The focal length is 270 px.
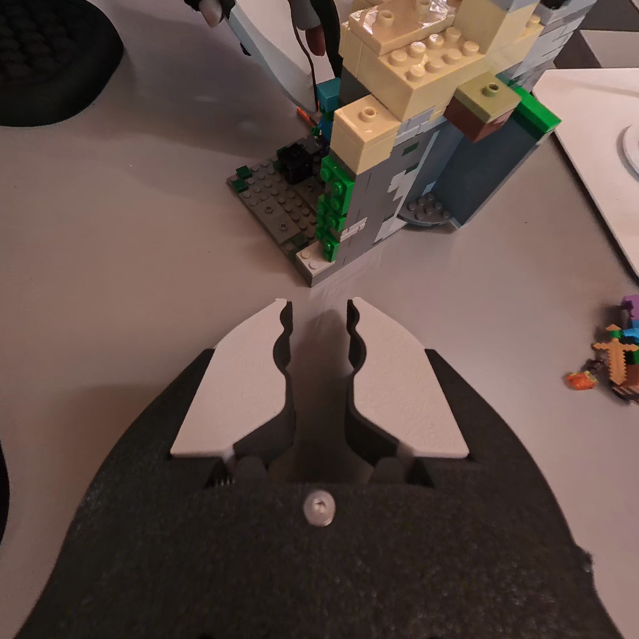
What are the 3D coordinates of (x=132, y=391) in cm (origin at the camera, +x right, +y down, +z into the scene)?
(-9.6, 3.7, 13.7)

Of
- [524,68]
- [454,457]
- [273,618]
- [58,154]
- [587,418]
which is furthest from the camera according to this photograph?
[58,154]

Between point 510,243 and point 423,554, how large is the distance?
0.20 metres

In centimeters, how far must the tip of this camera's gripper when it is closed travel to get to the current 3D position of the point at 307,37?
16.7

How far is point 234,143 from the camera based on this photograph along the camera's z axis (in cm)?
19.5

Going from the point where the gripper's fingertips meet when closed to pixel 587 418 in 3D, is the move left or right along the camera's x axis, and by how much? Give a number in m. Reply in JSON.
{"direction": "right", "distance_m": 0.147}

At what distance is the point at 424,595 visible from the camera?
40 millimetres

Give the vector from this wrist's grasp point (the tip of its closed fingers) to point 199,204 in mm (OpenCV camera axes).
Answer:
(-79, -67, 32)

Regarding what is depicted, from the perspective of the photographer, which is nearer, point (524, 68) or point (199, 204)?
point (524, 68)

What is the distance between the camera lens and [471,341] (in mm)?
158

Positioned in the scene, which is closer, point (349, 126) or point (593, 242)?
point (349, 126)

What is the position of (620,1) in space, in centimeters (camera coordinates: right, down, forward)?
(33.2, -35.0, 29.5)

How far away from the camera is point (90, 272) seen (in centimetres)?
15.6

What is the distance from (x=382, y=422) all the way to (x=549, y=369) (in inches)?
5.73

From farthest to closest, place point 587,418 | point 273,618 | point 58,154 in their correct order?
point 58,154, point 587,418, point 273,618

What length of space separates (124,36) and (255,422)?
13.32 inches

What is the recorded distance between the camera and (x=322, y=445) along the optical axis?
0.443 ft

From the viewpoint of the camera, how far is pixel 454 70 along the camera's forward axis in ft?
0.28

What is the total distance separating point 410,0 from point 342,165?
53mm

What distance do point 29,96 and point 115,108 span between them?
4.7cm

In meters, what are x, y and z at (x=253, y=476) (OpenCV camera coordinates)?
(-0.014, 0.033, 0.057)

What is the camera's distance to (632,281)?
0.18 meters

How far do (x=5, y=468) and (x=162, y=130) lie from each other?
21.9cm

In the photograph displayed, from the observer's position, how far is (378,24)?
0.269 feet

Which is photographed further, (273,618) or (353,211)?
(353,211)

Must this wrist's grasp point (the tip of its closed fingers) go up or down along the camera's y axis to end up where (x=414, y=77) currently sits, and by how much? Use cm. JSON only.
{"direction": "up", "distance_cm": 6.3}

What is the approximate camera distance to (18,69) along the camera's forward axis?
176mm
